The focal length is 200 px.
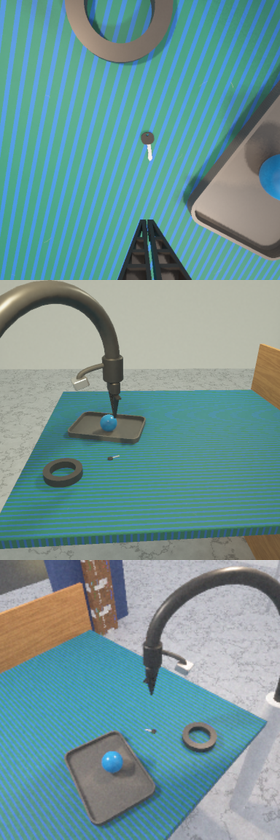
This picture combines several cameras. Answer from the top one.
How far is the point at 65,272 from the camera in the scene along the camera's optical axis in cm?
34.4

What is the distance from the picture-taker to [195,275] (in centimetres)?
37.6

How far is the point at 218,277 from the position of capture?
0.383 meters

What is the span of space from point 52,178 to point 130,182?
0.376ft

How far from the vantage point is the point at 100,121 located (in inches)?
10.75

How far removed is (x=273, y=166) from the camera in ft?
0.902

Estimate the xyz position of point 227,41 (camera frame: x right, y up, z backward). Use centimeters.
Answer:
(11.1, 12.6, -26.0)

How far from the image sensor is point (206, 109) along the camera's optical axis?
0.284m

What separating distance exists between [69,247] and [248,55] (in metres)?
0.391

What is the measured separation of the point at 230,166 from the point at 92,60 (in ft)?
0.815

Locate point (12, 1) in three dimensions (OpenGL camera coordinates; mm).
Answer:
(-144, 157, -223)

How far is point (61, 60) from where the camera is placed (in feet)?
0.807

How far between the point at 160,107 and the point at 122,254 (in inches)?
10.14

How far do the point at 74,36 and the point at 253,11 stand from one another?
0.726ft

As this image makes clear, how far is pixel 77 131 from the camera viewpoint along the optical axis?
10.79 inches

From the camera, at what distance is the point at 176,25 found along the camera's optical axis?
0.814 feet

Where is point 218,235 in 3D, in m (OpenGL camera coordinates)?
(0.135, -0.166, -0.353)

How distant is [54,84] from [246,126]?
26.7 cm

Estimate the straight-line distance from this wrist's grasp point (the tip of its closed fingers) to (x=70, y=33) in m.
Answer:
0.227
